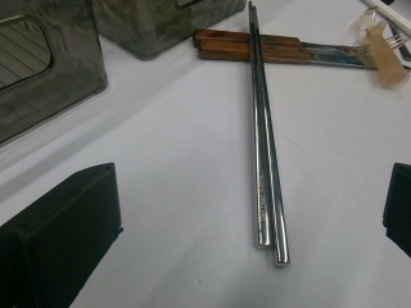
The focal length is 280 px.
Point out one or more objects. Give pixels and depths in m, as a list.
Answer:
- wooden-handled knife [284, 53]: 0.235 m

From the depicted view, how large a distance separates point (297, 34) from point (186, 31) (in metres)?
0.117

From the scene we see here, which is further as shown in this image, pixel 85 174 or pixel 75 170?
pixel 75 170

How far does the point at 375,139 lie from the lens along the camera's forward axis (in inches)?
7.57

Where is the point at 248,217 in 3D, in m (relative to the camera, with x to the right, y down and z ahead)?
(0.023, 0.034, 0.149)

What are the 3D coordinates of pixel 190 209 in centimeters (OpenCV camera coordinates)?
(-0.8, 3.0, 14.9)

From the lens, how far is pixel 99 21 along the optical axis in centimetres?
23.1

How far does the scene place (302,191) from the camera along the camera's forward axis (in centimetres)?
16.1

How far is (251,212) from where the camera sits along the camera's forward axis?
0.494 ft

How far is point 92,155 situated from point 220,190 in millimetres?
77

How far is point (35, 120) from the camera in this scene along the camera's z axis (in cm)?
17.2

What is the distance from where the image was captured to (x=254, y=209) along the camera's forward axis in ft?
0.490

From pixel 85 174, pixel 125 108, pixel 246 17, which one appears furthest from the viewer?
pixel 246 17

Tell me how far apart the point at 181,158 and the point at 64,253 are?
0.108 m

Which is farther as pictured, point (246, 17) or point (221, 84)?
point (246, 17)

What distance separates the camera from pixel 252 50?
22.7cm

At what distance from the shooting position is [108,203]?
0.083m

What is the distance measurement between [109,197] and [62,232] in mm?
21
